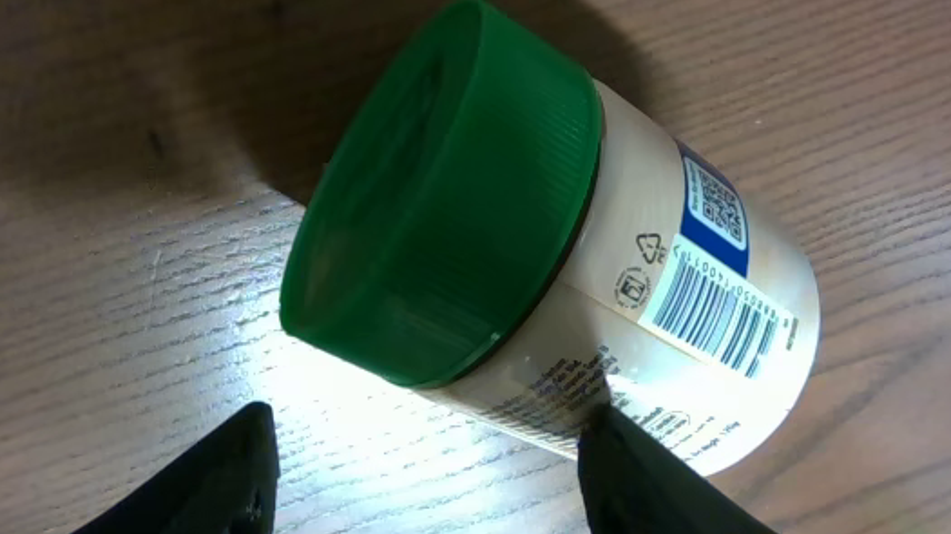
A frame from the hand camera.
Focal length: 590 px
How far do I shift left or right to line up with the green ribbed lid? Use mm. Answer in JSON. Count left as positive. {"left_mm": -3}
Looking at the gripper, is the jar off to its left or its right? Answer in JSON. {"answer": "right"}
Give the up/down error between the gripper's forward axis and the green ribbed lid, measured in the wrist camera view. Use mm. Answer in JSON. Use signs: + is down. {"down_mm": -39}
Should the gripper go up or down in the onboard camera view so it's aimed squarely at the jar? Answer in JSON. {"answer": "up"}
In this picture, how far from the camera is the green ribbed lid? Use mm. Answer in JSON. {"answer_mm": 79}
